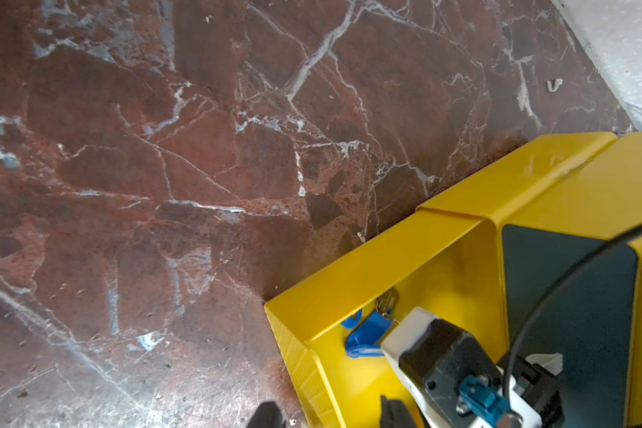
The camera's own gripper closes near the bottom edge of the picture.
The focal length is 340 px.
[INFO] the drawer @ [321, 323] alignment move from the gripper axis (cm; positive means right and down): [-1, 4]
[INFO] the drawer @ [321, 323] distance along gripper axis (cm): 8
